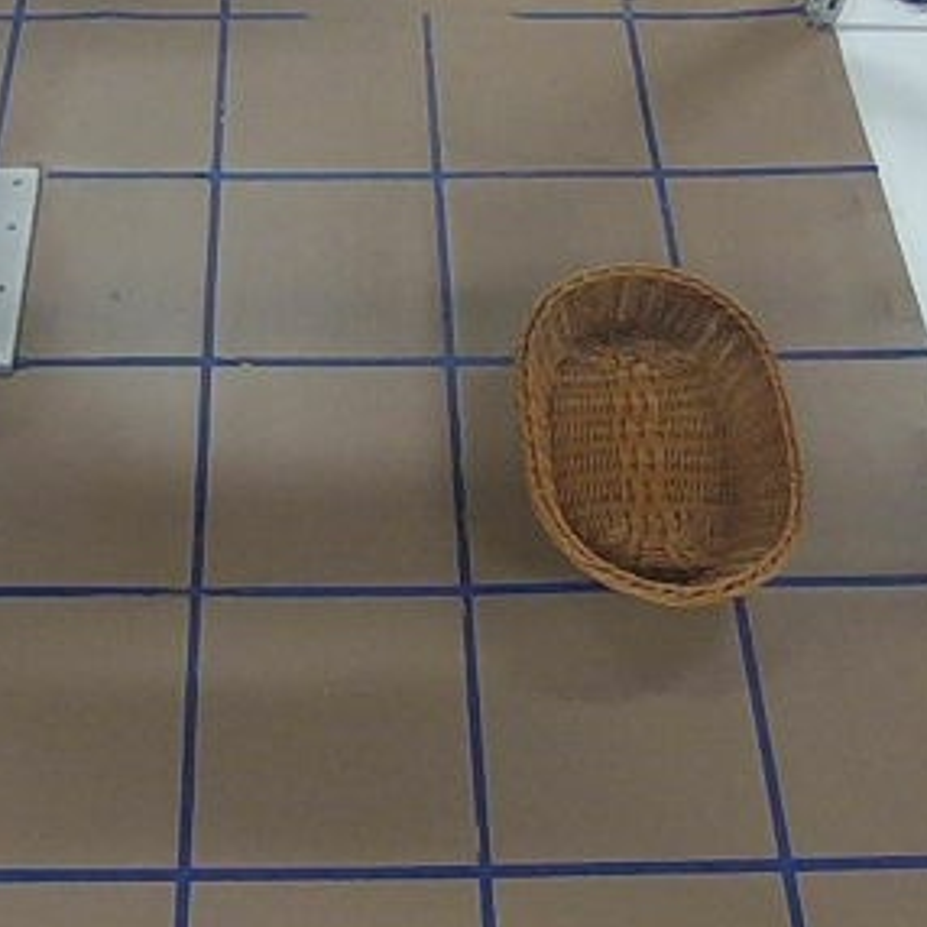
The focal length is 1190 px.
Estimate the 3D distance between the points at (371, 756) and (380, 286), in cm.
48.1
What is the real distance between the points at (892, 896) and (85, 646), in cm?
68.6
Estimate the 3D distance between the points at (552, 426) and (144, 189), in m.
0.512
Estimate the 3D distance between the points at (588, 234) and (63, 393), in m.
0.570
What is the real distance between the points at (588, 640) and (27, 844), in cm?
49.9
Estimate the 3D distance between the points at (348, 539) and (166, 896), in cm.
33.9
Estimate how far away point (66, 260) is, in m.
1.250
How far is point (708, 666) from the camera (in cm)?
102.8
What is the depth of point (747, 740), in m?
0.996
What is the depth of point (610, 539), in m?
1.070
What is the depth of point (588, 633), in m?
1.043
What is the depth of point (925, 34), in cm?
151.0
